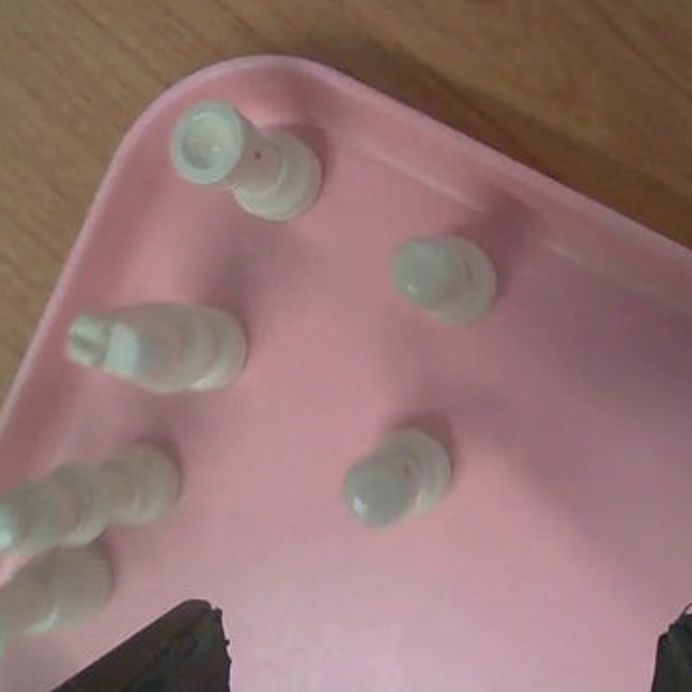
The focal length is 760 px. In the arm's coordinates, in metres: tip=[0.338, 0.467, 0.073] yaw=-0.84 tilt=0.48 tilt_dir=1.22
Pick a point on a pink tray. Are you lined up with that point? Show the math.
Pink tray: at (667, 437)
Where the gripper would land: (512, 554)
Error right in the image ≈ 0.028 m
Error up in the image ≈ 0.023 m
Image right, in the arm's axes = (cos(yaw), sin(yaw)) = (cos(-0.84), sin(-0.84)) = (0.667, -0.745)
Image up, in the arm's axes = (-sin(yaw), cos(yaw)) = (0.745, 0.667)
Move = error right × image right + error up × image up = 0.028 × (0.667, -0.745) + 0.023 × (0.745, 0.667) = (0.036, -0.006) m
New position = tip + move = (0.338, 0.467) + (0.036, -0.006) = (0.374, 0.461) m
Length of the move = √(0.036² + (-0.006)²) = 0.036 m
Lined up (within 0.02 m)? 0.036 ≥ 0.02, so no
